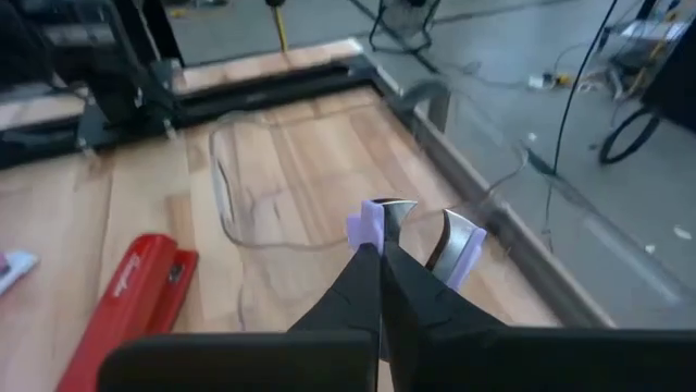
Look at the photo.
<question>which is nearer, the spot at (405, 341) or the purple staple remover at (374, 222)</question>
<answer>the spot at (405, 341)</answer>
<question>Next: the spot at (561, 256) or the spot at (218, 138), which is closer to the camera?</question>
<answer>the spot at (561, 256)</answer>
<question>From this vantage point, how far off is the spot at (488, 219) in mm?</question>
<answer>371 millimetres</answer>
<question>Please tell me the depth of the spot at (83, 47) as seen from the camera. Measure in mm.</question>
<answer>289 millimetres</answer>
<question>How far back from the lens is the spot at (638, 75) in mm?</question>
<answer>1966 millimetres</answer>
